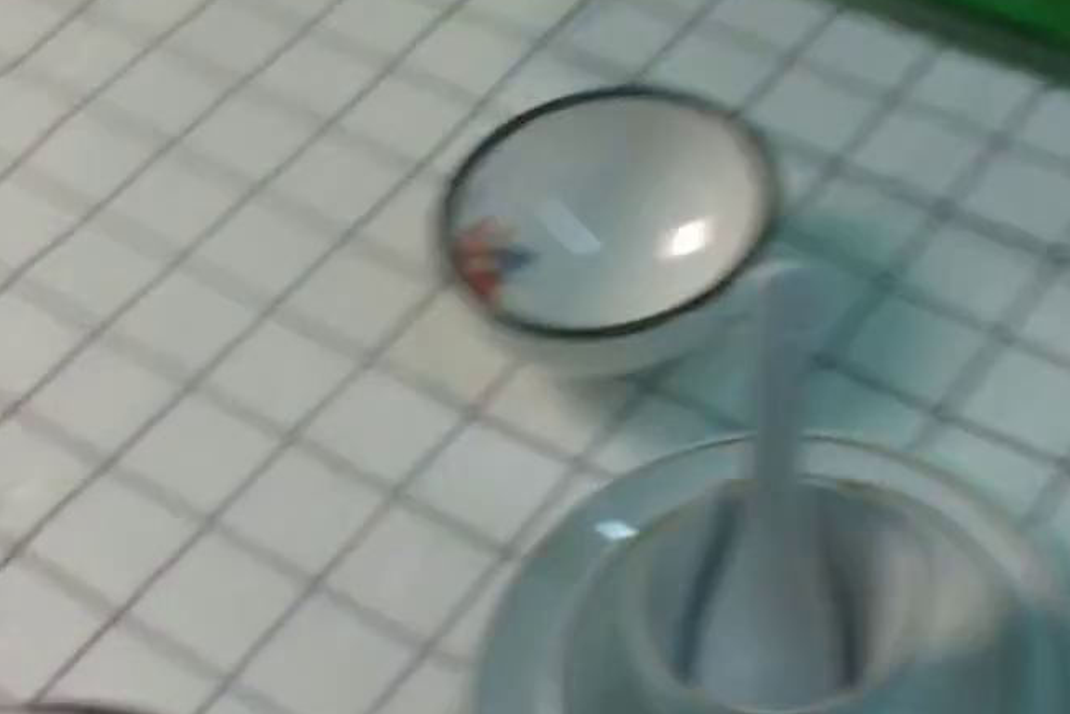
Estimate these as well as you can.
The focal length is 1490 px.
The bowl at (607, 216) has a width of 11.6 cm.
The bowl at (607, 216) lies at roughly 52.9 cm from the camera.
